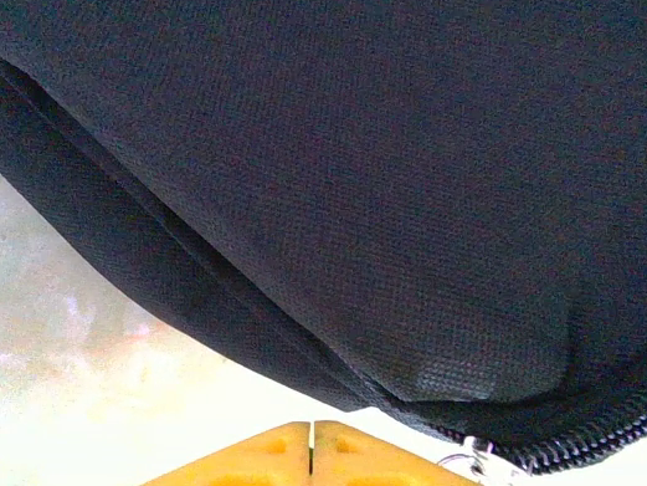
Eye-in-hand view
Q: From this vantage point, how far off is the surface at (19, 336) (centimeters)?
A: 14.4 cm.
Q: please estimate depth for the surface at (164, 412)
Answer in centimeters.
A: 15.2 cm from the camera.
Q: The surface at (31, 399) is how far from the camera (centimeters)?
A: Its depth is about 14.5 cm.
